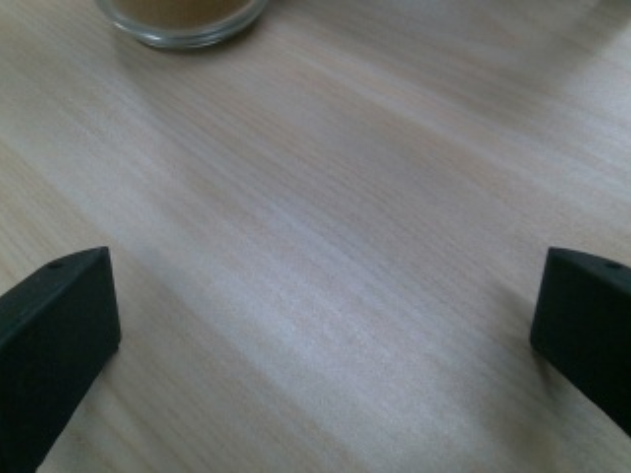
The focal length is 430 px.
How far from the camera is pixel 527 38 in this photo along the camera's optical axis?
130mm

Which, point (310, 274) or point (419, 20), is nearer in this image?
point (310, 274)

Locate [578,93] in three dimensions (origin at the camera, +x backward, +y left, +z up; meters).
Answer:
(-0.121, -0.071, 0.039)

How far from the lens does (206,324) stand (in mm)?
85

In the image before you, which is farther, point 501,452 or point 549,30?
point 549,30

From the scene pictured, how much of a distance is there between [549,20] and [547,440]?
11.9 cm

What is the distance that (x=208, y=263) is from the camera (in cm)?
9.0

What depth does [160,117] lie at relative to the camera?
108mm

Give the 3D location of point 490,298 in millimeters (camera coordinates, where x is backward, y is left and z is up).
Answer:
(-92, -36, -13)

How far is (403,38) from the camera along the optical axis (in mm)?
127

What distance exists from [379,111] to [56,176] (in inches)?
3.23

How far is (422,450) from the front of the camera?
0.077 metres

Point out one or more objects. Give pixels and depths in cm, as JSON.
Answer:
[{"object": "table", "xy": [312, 198], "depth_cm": 10.0}]

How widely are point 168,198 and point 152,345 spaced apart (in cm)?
3.4

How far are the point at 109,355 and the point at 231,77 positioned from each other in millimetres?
77

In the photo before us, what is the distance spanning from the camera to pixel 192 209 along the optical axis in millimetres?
96

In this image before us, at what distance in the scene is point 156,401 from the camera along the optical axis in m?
0.077
